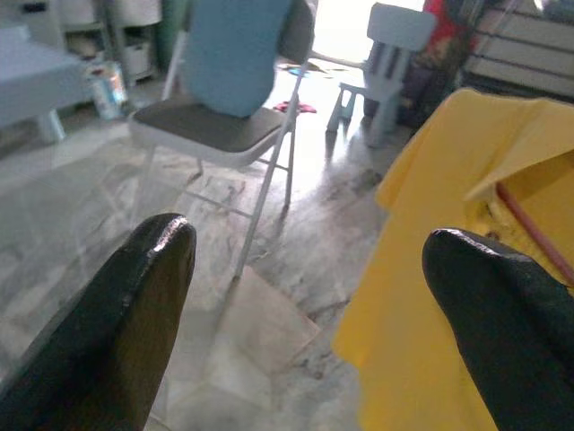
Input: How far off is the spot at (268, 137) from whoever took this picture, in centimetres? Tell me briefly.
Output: From the viewpoint of this photo, the spot at (268, 137) is 99.8 cm away.
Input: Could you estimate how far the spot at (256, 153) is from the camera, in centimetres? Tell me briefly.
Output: From where the picture was taken, the spot at (256, 153) is about 95.1 cm away.
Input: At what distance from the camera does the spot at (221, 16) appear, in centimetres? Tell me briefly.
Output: The camera sees the spot at (221, 16) at a depth of 97.7 cm.
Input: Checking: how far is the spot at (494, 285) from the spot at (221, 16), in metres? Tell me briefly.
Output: distance from the spot at (494, 285) to the spot at (221, 16) is roughly 1.079 m
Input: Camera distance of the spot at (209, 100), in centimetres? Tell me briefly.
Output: Seen from the camera, the spot at (209, 100) lies at a depth of 104.3 cm.
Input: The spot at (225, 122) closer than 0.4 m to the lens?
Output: No.
